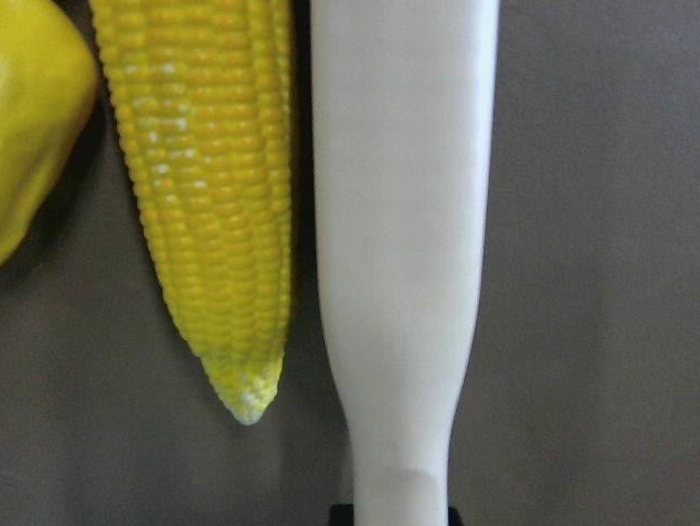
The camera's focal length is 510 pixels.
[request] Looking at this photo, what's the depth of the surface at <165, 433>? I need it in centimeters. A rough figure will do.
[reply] 20
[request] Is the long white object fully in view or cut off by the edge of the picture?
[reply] It is cut off by the edge of the picture.
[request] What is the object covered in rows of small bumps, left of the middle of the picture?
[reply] It is a yellow corn cob, possibly a plastic one.
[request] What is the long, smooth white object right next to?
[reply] It is right next to a yellow corn cob.
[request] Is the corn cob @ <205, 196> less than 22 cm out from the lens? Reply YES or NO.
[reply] YES
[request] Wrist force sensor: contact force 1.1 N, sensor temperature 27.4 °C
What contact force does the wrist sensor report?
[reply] 1.1 N
